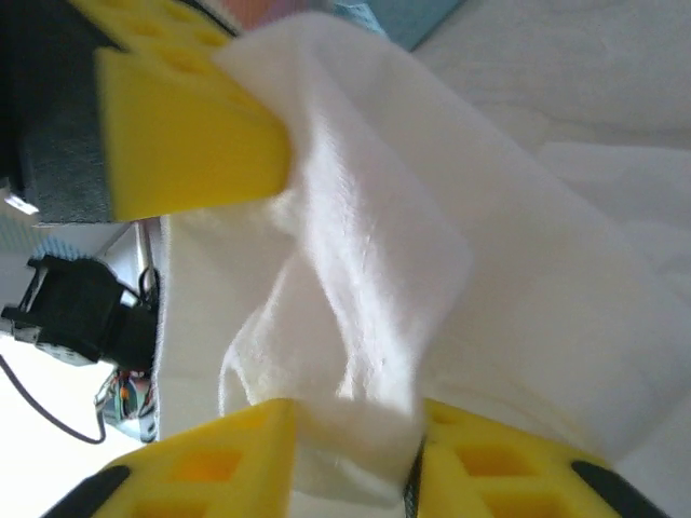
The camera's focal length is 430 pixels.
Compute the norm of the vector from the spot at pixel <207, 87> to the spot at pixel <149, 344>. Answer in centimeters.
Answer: 40.1 centimeters
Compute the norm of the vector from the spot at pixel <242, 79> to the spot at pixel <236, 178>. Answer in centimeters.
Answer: 2.3 centimeters
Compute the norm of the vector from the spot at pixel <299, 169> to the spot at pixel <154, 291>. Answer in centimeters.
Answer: 48.4 centimeters
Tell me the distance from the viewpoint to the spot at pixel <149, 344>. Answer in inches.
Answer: 16.9 inches
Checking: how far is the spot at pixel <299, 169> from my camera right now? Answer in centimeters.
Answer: 9.4 centimeters
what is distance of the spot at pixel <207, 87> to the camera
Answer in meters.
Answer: 0.086 meters
